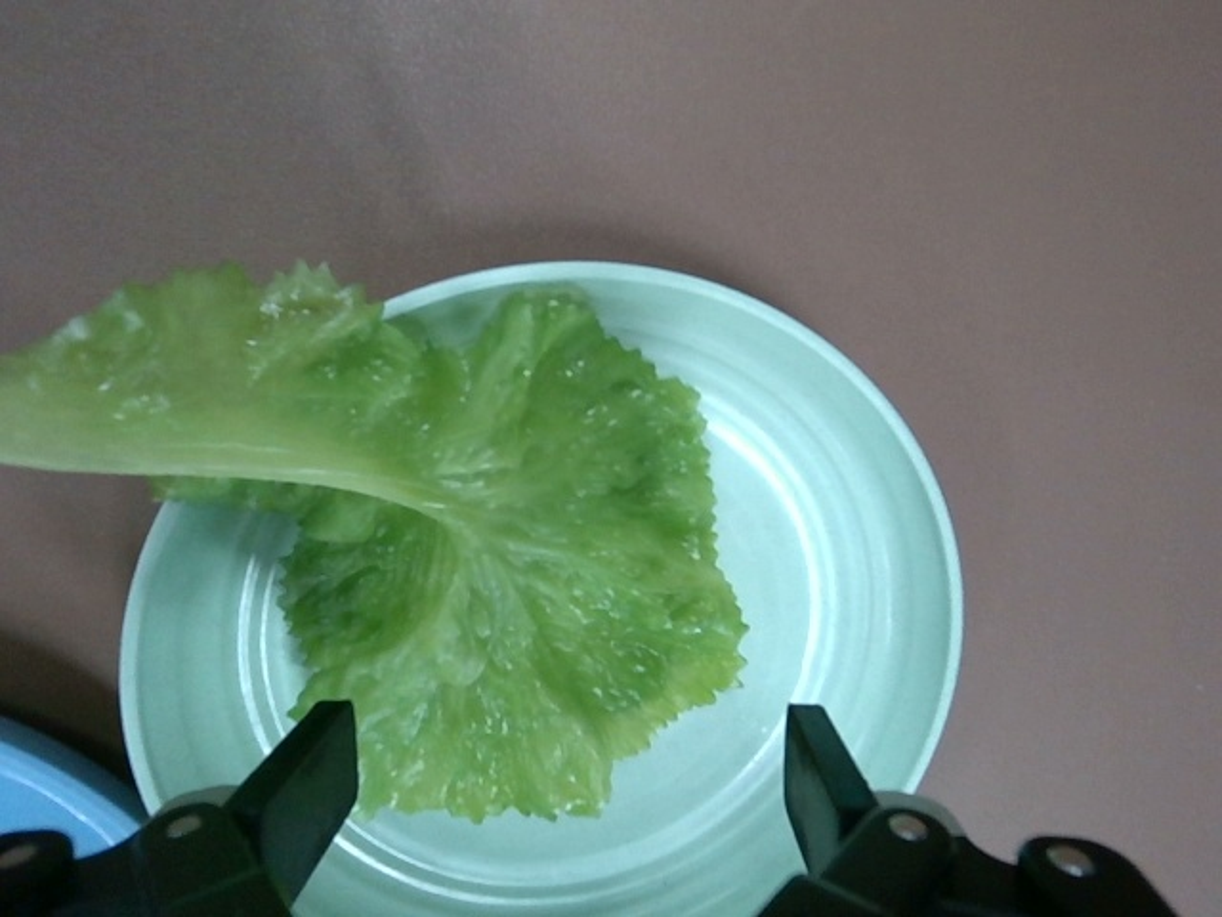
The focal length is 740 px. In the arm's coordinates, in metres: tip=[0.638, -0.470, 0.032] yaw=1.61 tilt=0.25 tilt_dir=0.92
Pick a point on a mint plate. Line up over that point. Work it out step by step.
Mint plate: pixel (839, 537)
Spot straight below the gripper: (560, 703)
Error right in the image ≈ 0.077 m
Error up in the image ≈ 0.033 m
Image right, in the arm's axes = (cos(yaw), sin(yaw)) = (cos(1.61), sin(1.61)) = (-0.039, 0.999)
Image up, in the arm's axes = (-sin(yaw), cos(yaw)) = (-0.999, -0.039)
Move = error right · image right + error up · image up = 0.077 · (-0.039, 0.999) + 0.033 · (-0.999, -0.039) = (-0.036, 0.076) m
Target = tip + move = (0.638, -0.470) + (-0.036, 0.076) = (0.602, -0.394) m
Length of the move = √((-0.036)² + 0.076²) = 0.084 m
Already lined up (within 0.02 m)? 0.084 ≥ 0.02, so no
